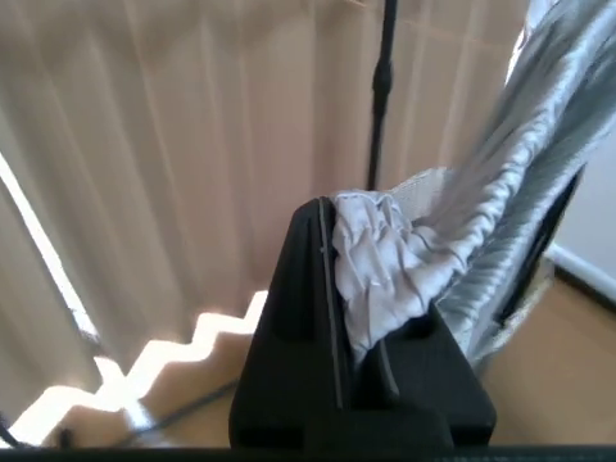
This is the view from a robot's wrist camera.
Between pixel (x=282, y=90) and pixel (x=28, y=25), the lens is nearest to pixel (x=28, y=25).
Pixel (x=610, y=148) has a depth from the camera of 120.9 cm.
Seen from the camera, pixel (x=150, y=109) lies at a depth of 77.0 cm.
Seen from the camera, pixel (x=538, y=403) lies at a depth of 107.4 cm.
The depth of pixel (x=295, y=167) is 101.5 cm.
